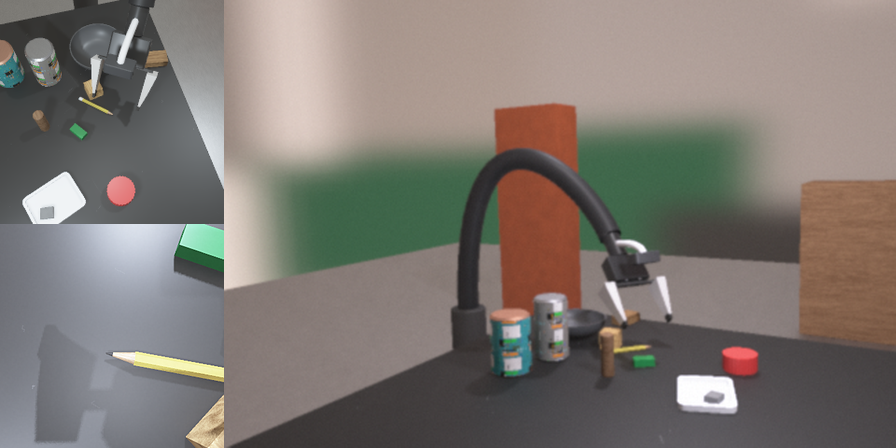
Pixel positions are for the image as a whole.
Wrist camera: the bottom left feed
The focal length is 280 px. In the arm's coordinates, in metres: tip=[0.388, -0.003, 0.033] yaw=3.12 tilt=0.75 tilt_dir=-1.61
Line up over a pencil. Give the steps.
Pencil: pixel (173, 365)
Where the gripper would land if lowered straight down: (107, 375)
Gap right in the picture ~ 0.038 m
Gap up in the picture ~ 0.005 m
Picture right, in the arm's axes = (cos(yaw), sin(yaw)) = (cos(3.12), sin(3.12)) = (-1.000, 0.022)
Picture up, in the arm's axes = (-sin(yaw), cos(yaw)) = (-0.022, -1.000)
Move = gap right * picture right + gap up * picture up = 0.038 * (-1.000, 0.022) + 0.005 * (-0.022, -1.000) = (-0.038, -0.004) m
Target = tip + move = (0.388, -0.003) + (-0.038, -0.004) = (0.350, -0.007) m
Length of the move = sqrt((-0.038)**2 + (-0.004)**2) = 0.038 m
Already lined up (within 0.02 m)? 0.038 >= 0.02, so no
